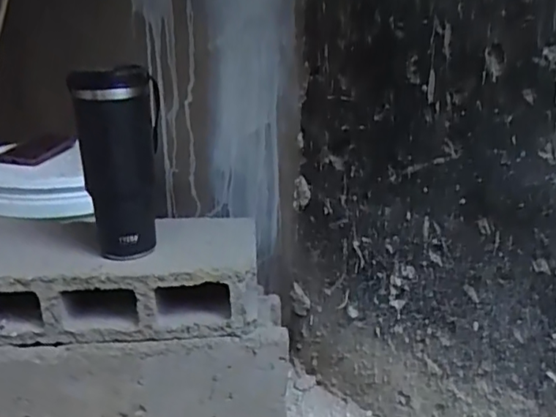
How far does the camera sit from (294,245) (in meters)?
0.983

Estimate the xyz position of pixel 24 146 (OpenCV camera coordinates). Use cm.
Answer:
(-62.3, -15.2, 143.1)

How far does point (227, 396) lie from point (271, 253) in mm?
352

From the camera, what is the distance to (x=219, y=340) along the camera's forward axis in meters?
0.757

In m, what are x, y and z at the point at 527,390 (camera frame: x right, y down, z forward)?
(0.295, 0.215, 0.688)

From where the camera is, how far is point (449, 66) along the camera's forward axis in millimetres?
672

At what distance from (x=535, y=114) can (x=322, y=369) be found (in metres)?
0.529

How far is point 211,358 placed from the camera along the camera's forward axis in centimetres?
75.9

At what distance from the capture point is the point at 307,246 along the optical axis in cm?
95.6

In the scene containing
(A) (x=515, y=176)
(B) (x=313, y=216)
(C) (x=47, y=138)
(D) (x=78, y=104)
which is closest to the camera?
(A) (x=515, y=176)

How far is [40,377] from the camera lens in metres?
0.740

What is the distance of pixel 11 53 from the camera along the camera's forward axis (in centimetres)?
138.2

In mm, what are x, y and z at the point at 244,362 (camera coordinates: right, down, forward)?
(-44, 204, 771)

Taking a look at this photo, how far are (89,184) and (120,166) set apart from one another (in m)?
0.048

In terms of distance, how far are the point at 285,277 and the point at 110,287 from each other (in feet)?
1.204

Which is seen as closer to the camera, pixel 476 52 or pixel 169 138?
pixel 476 52

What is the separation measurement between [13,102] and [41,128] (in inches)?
4.17

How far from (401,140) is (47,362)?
0.543 metres

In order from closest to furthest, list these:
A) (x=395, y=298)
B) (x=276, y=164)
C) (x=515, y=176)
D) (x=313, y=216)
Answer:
1. (x=515, y=176)
2. (x=395, y=298)
3. (x=313, y=216)
4. (x=276, y=164)

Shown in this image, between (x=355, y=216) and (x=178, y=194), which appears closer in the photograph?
(x=355, y=216)

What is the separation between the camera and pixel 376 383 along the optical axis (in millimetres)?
873

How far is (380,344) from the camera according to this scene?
85.2 cm

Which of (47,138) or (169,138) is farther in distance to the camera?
(47,138)
